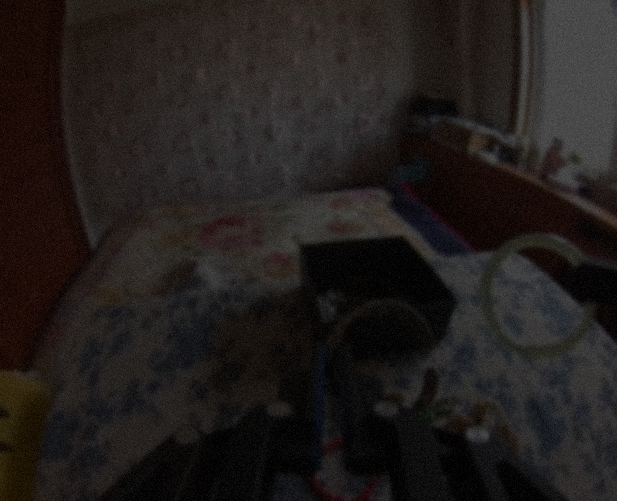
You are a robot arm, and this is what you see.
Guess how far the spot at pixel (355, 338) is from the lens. ~0.24 m
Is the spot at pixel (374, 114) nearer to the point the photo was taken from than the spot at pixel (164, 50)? no
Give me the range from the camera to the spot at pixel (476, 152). ~1.49 m
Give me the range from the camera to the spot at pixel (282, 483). ~0.16 m
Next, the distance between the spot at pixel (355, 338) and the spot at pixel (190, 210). ~1.27 m
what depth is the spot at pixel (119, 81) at ~1.43 m
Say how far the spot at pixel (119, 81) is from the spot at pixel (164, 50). ~0.36 m
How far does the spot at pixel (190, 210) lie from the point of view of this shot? ~1.32 m
